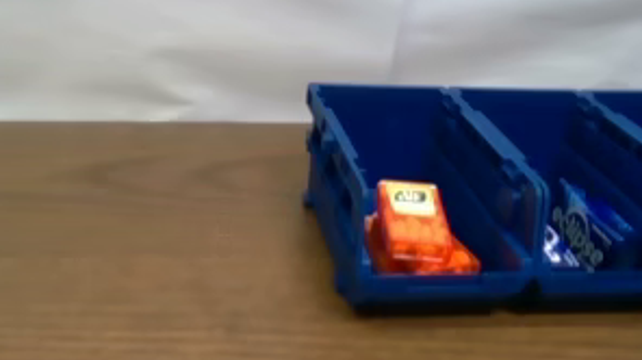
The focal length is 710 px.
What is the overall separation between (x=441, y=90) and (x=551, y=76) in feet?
0.65

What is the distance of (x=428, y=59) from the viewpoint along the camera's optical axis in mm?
617

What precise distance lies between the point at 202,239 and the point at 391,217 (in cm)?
12.7

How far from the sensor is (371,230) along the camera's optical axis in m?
0.41

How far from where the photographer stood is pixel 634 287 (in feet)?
1.36

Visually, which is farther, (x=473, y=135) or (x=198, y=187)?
(x=198, y=187)

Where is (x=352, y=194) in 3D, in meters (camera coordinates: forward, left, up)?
(0.385, -0.016, -0.008)

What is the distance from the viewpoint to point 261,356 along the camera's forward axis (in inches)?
14.18

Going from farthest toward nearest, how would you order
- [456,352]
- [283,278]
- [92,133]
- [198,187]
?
[92,133] > [198,187] > [283,278] > [456,352]

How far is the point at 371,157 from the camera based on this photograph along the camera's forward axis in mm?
509

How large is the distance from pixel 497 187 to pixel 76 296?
247 mm

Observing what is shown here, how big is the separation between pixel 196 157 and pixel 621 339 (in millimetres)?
325

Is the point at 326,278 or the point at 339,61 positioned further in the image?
the point at 339,61

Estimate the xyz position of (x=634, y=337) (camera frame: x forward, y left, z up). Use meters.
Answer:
(0.421, -0.178, -0.091)

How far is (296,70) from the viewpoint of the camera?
0.60 m

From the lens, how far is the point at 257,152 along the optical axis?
0.58 meters

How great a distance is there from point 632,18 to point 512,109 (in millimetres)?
184

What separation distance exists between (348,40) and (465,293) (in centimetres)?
27.2

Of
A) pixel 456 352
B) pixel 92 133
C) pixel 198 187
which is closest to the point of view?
pixel 456 352

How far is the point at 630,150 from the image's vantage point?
0.47 meters

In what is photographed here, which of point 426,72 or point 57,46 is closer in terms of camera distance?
point 57,46

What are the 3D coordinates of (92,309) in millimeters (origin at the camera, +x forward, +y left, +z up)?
(376, 128, -72)

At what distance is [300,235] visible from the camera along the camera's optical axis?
474mm
